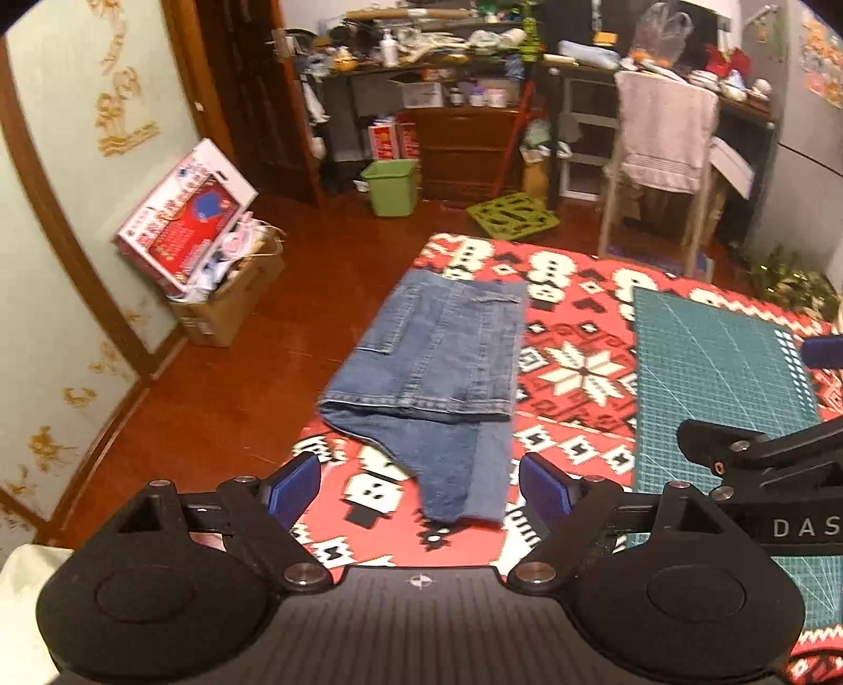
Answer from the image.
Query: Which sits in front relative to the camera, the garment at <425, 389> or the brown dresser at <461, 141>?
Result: The garment
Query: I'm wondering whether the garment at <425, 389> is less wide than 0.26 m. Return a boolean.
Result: True
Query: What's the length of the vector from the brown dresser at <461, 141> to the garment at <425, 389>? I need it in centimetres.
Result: Approximately 162.9 cm
